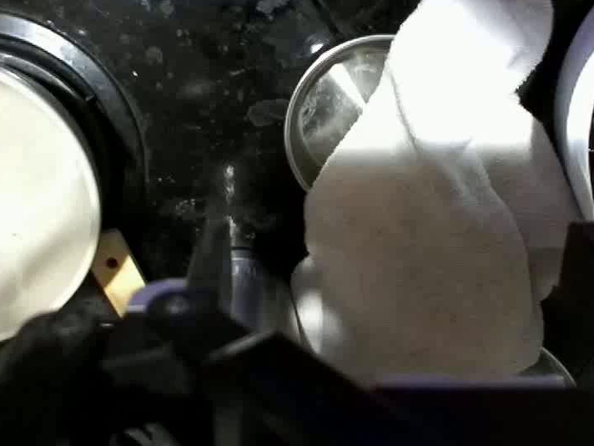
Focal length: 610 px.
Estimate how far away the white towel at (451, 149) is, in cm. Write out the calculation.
Real size ≈ 11.9 cm
Opposite edges: (345, 134), (560, 165)
Size in the image = √((560 - 345)² + (165 - 134)²) = 217 px
Depth = focal length · real size / size in the image = 610 · 11.9 / 217 = 33.5 cm
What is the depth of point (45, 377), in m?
0.095
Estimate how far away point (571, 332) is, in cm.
44.8
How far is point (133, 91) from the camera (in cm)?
38.0
